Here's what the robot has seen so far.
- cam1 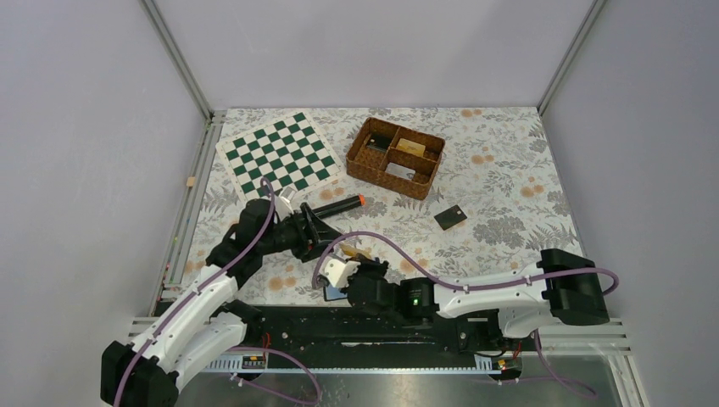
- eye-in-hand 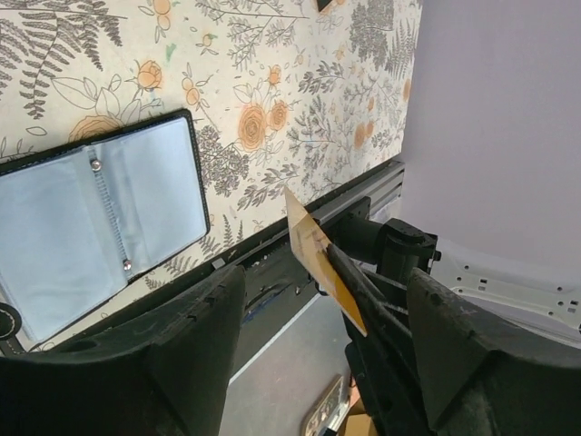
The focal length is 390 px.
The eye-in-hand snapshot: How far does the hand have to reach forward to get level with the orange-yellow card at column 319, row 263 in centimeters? 2.7cm
